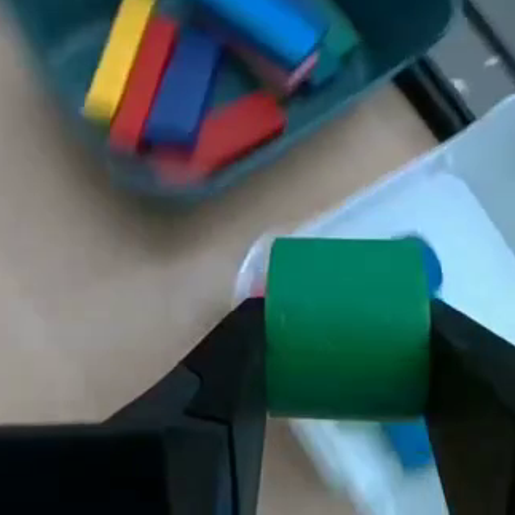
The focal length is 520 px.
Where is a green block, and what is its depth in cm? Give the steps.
Position in the image: (346, 305)
Opposite edges: (346, 416), (348, 239)
Span in pixels = √((348 - 346)² + (416 - 239)²) = 177 px
Actual span ≈ 3.2 cm
Distance = focal length × actual span / span in pixels = 520 × 3.2 / 177 = 9.4 cm
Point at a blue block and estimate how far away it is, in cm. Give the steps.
Position in the image: (180, 101)
Opposite edges: (162, 84), (207, 98)
Span in pixels = √((207 - 162)² + (98 - 84)²) = 47 px
Actual span ≈ 2.4 cm
Distance = focal length × actual span / span in pixels = 520 × 2.4 / 47 = 26.6 cm
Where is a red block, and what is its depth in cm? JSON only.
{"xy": [244, 123], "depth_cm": 27.5}
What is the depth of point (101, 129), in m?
0.249
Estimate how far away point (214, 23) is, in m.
0.273
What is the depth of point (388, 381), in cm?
8.8
